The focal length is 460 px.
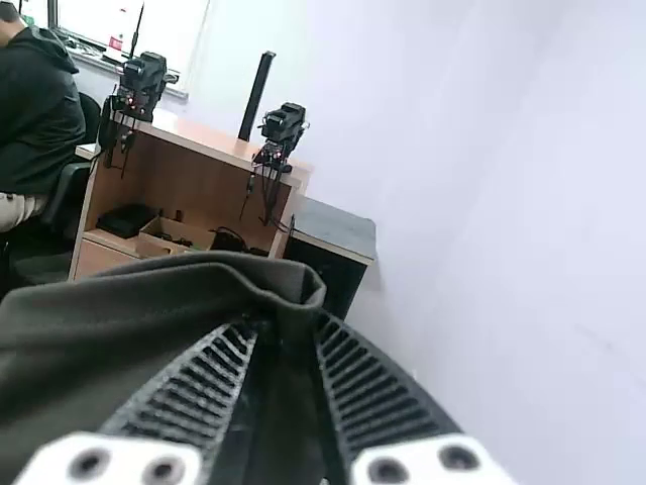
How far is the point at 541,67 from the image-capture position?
60.43 inches

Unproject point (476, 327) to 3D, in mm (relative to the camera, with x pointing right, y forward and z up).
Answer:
(457, 1313, -262)

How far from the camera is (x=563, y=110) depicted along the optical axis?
1.30 m

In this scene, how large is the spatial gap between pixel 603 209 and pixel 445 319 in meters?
0.65

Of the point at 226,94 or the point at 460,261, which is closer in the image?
the point at 460,261

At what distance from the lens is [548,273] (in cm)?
110.1

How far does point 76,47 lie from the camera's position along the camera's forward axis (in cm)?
202.7

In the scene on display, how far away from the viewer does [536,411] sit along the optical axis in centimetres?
96.0

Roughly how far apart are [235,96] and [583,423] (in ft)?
5.56

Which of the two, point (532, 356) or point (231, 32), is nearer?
point (532, 356)

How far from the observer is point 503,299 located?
1240 millimetres

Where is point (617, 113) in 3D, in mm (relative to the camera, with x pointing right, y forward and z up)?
(704, 1078, 287)

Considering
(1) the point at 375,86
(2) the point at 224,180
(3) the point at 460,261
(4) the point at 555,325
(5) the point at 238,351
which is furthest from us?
(1) the point at 375,86

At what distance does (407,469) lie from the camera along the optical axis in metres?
0.07

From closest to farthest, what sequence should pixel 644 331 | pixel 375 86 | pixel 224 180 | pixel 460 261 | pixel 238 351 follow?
pixel 238 351 → pixel 644 331 → pixel 224 180 → pixel 460 261 → pixel 375 86

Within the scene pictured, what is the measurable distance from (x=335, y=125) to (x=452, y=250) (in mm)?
682

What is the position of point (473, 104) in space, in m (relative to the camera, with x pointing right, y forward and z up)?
(0.571, 1.675, 0.478)

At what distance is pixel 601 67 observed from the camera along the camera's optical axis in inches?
47.32

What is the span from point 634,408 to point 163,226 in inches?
46.19

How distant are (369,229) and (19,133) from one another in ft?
3.76

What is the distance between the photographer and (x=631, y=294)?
84.5 cm

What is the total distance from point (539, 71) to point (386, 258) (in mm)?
842
